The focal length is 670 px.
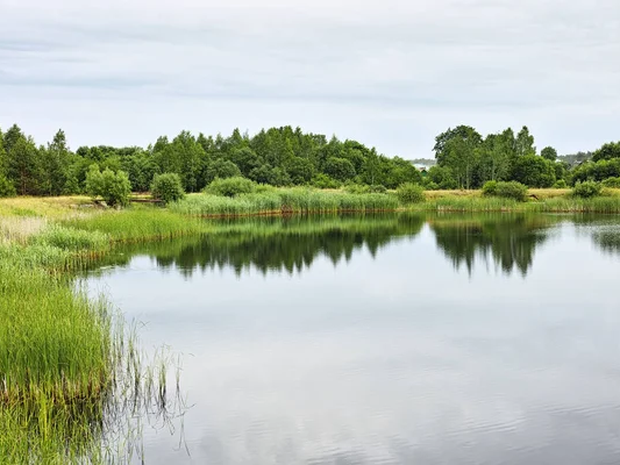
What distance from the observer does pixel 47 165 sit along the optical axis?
62956 millimetres

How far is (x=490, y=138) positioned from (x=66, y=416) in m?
73.7

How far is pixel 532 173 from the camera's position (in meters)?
68.6

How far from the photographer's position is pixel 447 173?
72349mm

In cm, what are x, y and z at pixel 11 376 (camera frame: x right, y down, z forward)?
(-367, 176, 821)

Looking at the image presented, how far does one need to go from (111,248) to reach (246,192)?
26892 mm

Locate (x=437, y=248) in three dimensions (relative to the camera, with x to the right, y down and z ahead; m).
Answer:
(5.29, 0.65, 27.96)

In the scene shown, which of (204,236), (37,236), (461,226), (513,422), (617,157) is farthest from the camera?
(617,157)

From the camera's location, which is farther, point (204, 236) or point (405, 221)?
point (405, 221)

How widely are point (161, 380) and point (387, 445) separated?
11.4 ft

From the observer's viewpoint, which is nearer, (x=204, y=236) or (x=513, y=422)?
(x=513, y=422)

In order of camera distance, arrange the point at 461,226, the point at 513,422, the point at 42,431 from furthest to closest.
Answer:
the point at 461,226, the point at 513,422, the point at 42,431

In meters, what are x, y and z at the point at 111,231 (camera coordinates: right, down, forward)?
(-8.03, -0.02, 27.10)

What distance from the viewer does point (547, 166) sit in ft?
228

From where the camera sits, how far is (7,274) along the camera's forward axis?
1211 centimetres

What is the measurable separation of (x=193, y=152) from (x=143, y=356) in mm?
60278

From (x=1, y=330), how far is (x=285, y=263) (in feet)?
51.3

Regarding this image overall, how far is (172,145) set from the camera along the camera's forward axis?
69237 mm

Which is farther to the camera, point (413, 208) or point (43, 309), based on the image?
point (413, 208)

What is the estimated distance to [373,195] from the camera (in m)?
53.9

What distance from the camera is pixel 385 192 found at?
58916 millimetres

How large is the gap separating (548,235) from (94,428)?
92.0 ft

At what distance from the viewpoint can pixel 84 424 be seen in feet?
25.9
